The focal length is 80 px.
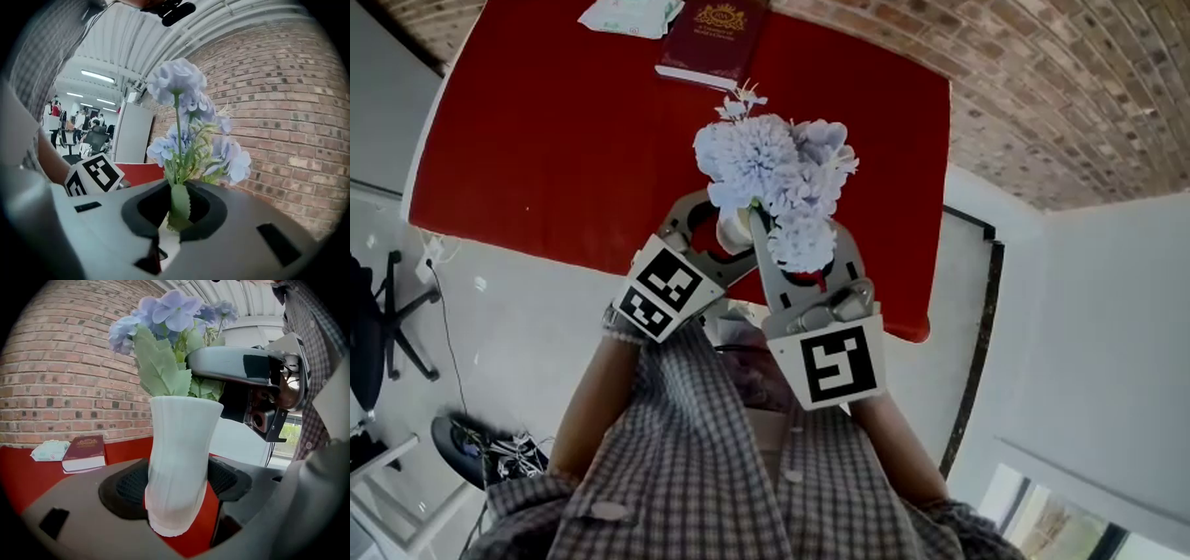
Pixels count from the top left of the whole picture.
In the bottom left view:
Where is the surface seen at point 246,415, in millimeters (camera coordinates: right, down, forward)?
(112, -6, 109)

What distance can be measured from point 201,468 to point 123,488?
0.069m

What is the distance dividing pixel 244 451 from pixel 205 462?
55.57 inches

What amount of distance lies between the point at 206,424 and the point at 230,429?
1354 millimetres

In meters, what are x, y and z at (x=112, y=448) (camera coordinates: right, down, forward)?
(-0.333, 0.156, 0.359)

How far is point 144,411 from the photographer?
0.567 m

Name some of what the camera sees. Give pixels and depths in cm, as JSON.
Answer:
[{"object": "vase", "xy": [179, 443], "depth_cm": 6.1}]

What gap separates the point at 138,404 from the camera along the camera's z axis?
0.524m

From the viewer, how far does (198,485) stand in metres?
0.066

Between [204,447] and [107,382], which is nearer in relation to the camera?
[204,447]

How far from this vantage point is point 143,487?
0.068m

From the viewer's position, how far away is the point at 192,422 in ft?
0.191

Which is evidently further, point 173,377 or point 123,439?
point 123,439

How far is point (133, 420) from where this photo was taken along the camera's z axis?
1.698 feet

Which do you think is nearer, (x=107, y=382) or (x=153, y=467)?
(x=153, y=467)

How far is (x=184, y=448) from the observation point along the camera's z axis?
62mm

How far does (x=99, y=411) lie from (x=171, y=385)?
50.4cm

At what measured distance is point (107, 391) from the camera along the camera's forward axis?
370 mm
